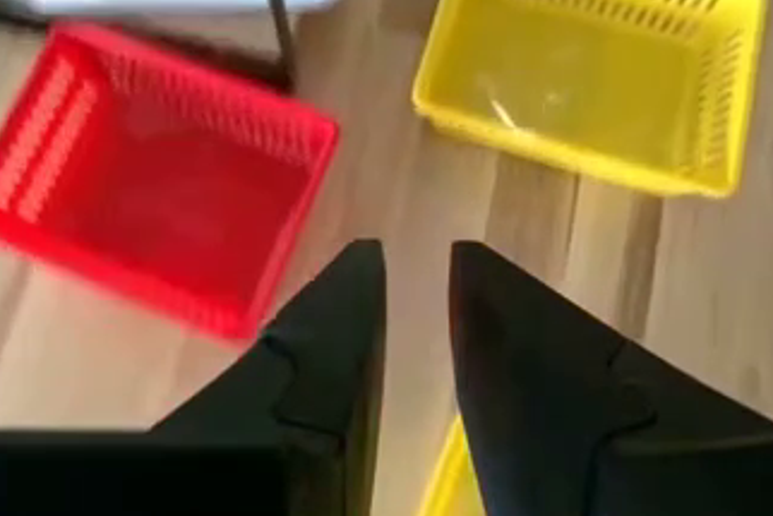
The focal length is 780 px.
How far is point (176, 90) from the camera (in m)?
0.40
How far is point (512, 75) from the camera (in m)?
0.43
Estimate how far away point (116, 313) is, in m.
0.39
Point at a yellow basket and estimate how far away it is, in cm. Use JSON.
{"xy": [589, 56], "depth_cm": 43.0}
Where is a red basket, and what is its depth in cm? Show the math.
Location: (147, 181)
Edge pixels: (9, 113), (296, 235)
Size in pixels = √((296 - 9)² + (235 - 113)²) = 312 px
Actual size ≈ 15.3 cm
Distance from the camera = focal length × actual size / size in pixels = 780 × 15.3 / 312 = 38.2 cm
